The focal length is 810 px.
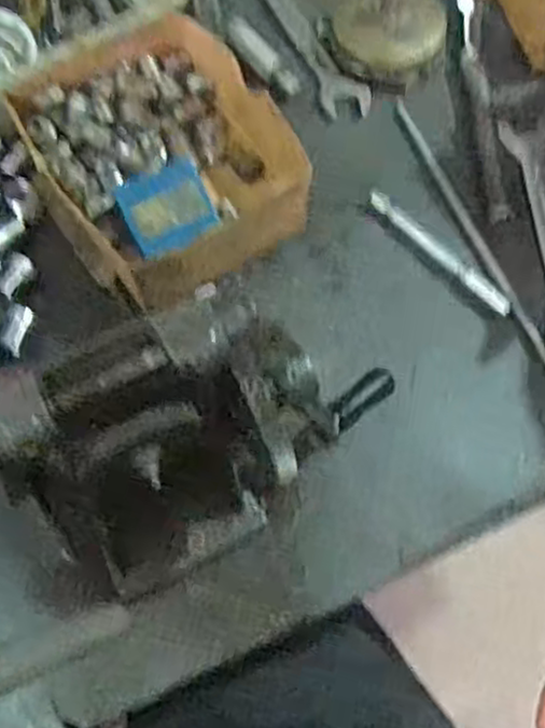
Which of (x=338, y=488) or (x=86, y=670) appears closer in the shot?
(x=86, y=670)

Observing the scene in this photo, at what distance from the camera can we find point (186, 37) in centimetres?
51.1

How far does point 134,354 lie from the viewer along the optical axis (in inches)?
11.35

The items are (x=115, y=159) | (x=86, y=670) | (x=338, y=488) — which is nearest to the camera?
(x=86, y=670)

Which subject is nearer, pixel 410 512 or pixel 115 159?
pixel 410 512

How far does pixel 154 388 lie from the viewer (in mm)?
310

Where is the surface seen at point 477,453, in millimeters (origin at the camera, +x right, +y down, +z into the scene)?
(113, 49, 455)

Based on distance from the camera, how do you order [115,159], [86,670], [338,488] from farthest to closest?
[115,159], [338,488], [86,670]

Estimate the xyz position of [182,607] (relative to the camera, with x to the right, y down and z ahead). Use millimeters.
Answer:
(-46, 123, 418)

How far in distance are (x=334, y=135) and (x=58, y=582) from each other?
320 millimetres

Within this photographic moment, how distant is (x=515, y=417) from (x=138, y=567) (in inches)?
8.67

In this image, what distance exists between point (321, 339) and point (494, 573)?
638 mm

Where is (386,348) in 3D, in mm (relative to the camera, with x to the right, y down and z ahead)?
(66, -9, 474)

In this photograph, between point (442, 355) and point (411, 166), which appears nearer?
point (442, 355)

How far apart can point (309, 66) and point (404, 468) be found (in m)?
0.283

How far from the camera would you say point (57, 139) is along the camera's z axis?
492 millimetres

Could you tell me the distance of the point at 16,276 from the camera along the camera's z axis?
474mm

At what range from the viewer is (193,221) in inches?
18.44

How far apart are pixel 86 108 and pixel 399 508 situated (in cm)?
30.5

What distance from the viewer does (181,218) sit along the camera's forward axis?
46.9 cm

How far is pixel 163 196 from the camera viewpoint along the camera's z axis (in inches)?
18.84

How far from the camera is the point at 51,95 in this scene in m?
0.490

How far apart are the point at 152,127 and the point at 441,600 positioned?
690 mm
